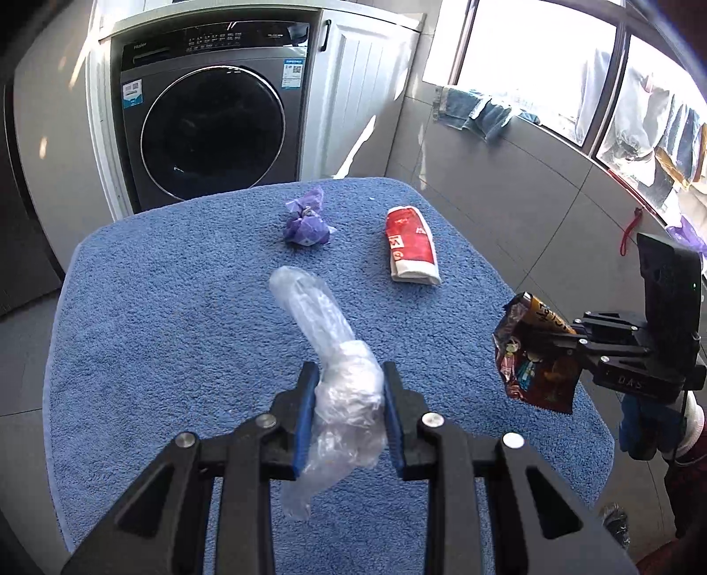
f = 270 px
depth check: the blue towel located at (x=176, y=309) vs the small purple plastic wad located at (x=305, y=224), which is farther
small purple plastic wad

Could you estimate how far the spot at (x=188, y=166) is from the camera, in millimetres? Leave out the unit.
684

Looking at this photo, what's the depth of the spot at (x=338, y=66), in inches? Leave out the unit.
26.5

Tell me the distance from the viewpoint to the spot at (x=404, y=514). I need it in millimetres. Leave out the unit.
148

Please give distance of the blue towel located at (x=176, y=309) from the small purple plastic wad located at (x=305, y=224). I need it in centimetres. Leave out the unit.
16.2

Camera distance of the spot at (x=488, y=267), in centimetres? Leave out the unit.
34.9

